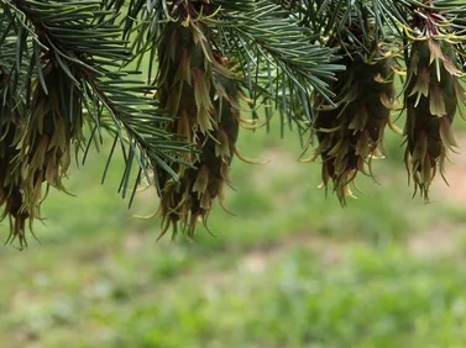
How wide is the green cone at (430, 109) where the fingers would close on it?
22 mm
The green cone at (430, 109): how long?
70 mm
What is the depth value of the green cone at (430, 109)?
619 mm
